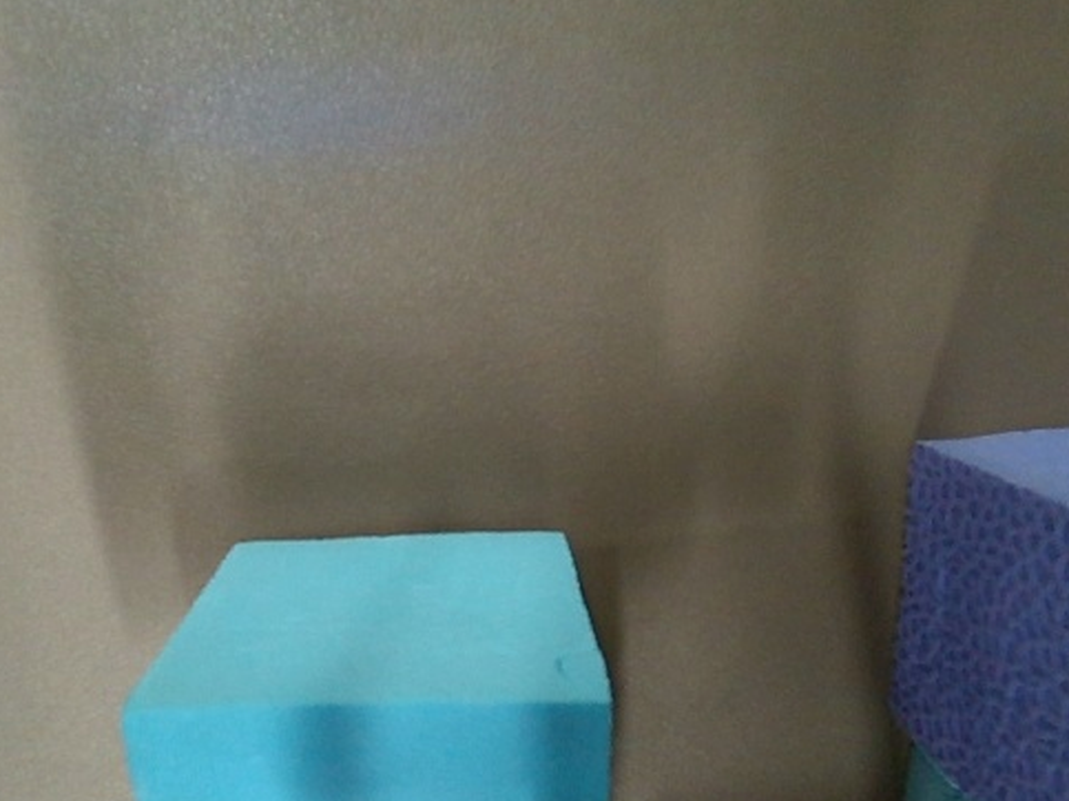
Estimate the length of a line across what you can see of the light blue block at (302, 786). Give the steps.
Actual size ≈ 6.0 cm
Edges: (133, 786), (607, 786)
Size in the image = 607 - 133 = 474 px
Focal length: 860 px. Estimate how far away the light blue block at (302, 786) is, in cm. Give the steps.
Depth = focal length * actual size / size in the image = 860 * 6.0 / 474 = 10.9 cm
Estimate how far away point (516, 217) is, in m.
0.143
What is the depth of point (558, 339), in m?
0.150
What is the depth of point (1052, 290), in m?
0.151
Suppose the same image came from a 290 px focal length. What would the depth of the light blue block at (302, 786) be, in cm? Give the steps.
Depth = focal length * actual size / size in the image = 290 * 6.0 / 474 = 3.7 cm
